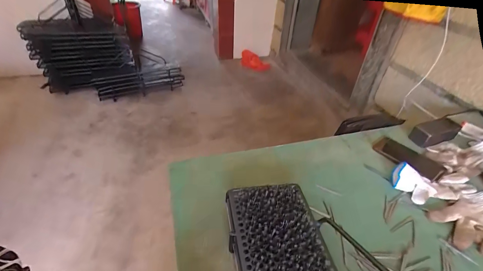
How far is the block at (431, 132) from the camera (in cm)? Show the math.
Edge pixels: (409, 139), (459, 124)
True size: about 14.9 cm
Apparent size = sqrt((459 - 409)^2 + (139 - 124)^2) = 52 px
Focal length: about 250 px
Depth = focal length * true size / apparent size = 250 * 14.9 / 52 = 71.6 cm
